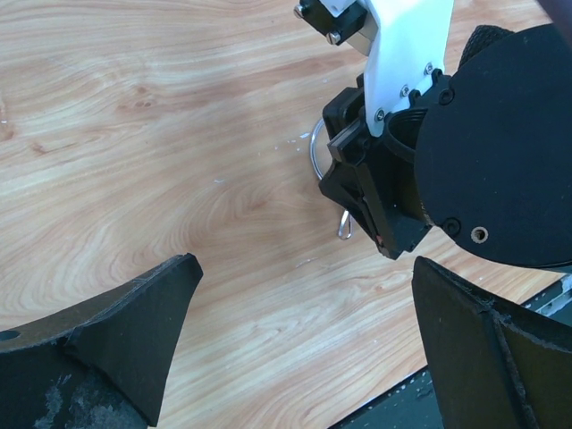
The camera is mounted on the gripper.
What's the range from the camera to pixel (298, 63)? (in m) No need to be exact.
The depth is 0.32 m.
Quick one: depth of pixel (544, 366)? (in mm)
It's 65 mm away.
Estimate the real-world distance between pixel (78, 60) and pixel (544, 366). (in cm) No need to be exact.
Around 31 cm, point to point.
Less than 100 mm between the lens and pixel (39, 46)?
no
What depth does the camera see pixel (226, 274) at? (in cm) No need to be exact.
The camera is 28 cm from pixel (226, 274).
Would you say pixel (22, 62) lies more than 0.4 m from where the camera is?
no
